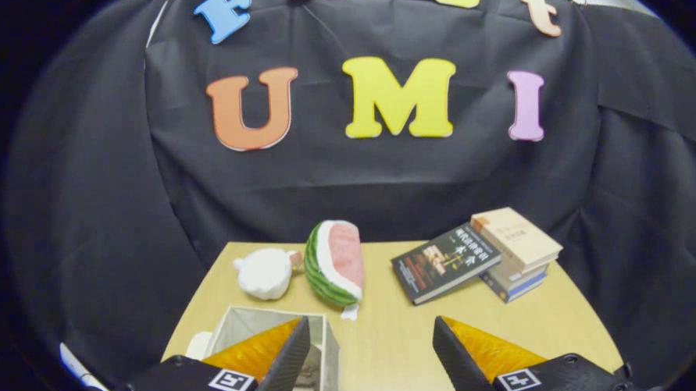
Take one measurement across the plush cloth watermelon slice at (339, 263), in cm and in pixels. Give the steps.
Real size ≈ 14.3 cm
Opposite edges: (304, 263), (362, 263)
Apparent size = 362 - 304 = 58 px
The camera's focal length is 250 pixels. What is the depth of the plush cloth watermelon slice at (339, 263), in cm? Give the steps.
Distance = focal length * real size / apparent size = 250 * 14.3 / 58 = 61.6 cm
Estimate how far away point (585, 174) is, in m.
0.835
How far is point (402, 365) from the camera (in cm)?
42.2
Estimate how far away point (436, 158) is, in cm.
82.1
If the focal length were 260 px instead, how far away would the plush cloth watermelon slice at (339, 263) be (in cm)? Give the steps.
Distance = focal length * real size / apparent size = 260 * 14.3 / 58 = 64.1 cm
